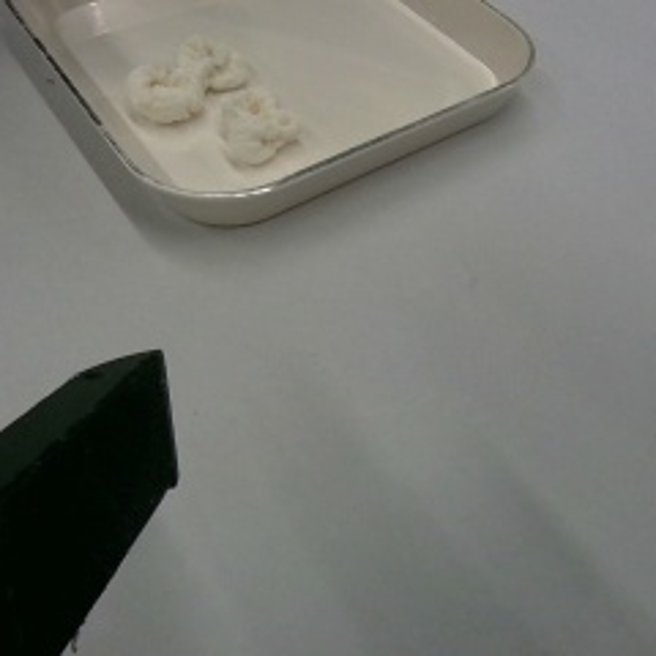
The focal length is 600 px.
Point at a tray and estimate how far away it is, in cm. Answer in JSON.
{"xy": [392, 72], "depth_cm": 22.4}
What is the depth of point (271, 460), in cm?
13.7
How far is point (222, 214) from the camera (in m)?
0.166
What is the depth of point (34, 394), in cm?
14.0
